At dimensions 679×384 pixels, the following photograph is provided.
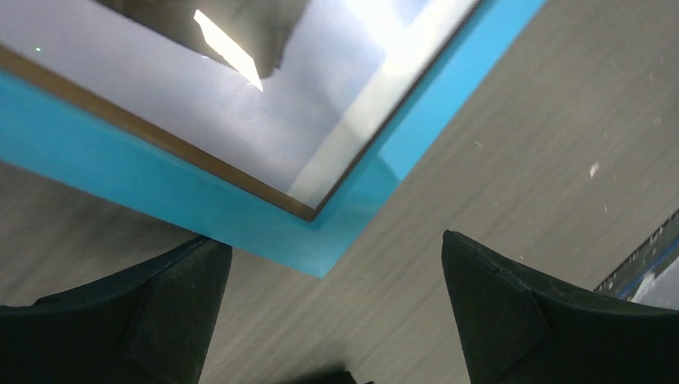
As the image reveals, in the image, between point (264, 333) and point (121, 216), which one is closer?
point (121, 216)

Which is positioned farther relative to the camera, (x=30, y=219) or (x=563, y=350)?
(x=30, y=219)

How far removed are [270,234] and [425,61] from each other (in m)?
0.097

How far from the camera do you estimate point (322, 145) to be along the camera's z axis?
14.9 centimetres

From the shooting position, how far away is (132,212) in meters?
0.129

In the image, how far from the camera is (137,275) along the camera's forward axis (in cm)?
9.2

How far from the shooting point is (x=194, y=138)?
0.413 feet

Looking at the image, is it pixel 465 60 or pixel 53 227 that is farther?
pixel 465 60

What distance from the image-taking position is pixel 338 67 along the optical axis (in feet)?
0.441

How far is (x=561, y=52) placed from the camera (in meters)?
0.185

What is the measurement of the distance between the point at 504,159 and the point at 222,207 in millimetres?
161

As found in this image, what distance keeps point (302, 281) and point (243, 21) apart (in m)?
0.123

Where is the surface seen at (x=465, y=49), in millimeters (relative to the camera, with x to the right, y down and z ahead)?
(52, -59, 147)

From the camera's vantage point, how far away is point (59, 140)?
0.329 feet

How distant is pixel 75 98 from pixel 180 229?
0.058 meters

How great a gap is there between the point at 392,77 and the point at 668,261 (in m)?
0.505

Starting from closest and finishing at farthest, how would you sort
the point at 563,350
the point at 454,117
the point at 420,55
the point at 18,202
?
the point at 563,350
the point at 18,202
the point at 420,55
the point at 454,117

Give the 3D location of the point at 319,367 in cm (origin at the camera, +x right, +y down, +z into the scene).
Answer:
(-1.3, 11.3, 22.7)

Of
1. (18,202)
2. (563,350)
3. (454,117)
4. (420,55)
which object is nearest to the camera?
(563,350)

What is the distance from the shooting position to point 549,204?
254 millimetres

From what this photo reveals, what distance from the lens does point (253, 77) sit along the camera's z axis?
0.124 metres

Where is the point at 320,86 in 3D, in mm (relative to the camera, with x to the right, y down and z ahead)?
(-7, -40, 135)

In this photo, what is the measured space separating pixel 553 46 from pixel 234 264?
7.51 inches
